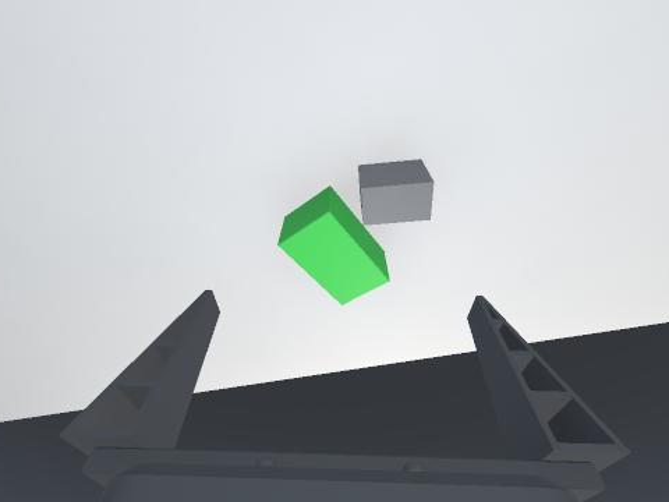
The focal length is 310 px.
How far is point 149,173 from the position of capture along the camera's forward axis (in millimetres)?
157

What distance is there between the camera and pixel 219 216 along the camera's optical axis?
0.171 metres

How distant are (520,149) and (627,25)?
5.3cm

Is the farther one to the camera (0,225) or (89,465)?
(0,225)

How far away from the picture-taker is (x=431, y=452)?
1.997m

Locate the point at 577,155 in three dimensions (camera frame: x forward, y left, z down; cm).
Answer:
(14.8, -11.6, -4.6)

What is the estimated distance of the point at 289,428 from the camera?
180.9 centimetres

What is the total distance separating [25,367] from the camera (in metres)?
0.262

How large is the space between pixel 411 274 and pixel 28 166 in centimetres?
20.9

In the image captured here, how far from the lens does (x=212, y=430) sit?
1.827 metres

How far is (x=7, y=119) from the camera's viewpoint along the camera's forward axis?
0.142 metres

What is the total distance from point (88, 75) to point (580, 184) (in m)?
0.231

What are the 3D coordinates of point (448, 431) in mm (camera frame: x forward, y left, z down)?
(1815, -667, 1049)

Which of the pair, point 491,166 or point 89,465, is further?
point 491,166

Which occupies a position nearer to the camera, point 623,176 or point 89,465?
point 89,465

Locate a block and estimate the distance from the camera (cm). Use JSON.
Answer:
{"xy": [333, 247], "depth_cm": 15.0}

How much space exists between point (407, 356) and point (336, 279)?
123 millimetres

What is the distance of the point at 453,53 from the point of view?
124 millimetres
